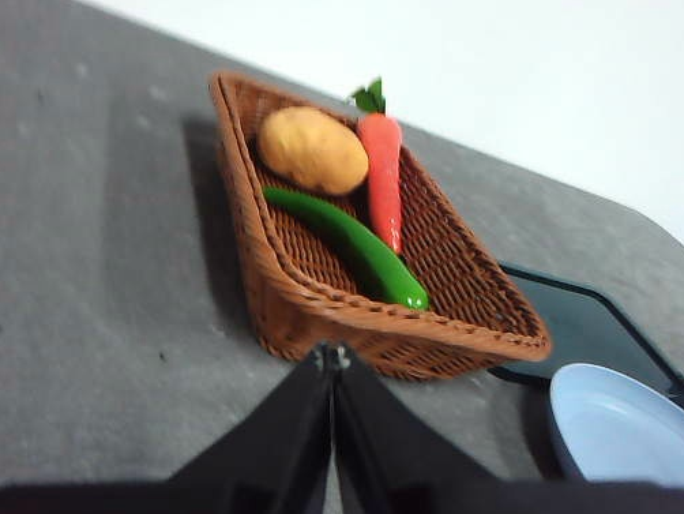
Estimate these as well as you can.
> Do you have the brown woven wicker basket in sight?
Yep.
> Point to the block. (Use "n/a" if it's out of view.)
n/a
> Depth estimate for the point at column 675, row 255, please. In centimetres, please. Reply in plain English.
103.2 centimetres or so.
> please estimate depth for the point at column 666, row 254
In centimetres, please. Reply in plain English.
The point at column 666, row 254 sits about 100.3 centimetres away.
